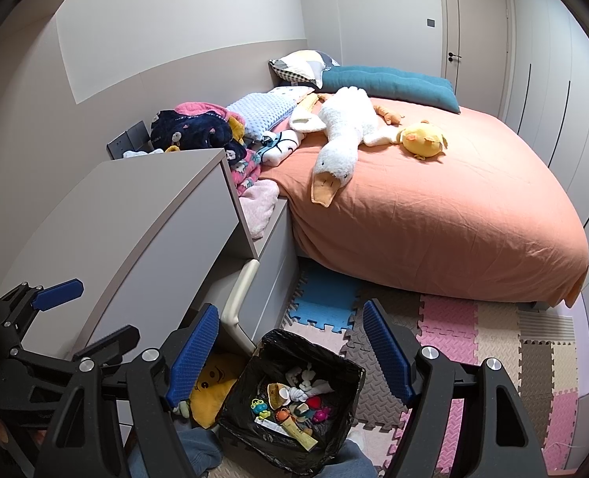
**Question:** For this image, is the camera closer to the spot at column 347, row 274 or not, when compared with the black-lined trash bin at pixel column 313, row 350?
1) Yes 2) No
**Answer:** 2

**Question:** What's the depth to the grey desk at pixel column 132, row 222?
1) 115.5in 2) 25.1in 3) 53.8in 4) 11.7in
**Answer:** 4

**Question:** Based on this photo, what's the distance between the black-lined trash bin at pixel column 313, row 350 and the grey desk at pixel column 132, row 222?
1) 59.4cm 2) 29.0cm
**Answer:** 1

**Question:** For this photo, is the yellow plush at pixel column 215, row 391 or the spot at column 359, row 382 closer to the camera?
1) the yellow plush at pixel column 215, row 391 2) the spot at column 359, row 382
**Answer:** 2

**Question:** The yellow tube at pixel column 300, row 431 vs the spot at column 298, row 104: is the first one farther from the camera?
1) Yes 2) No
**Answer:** 2

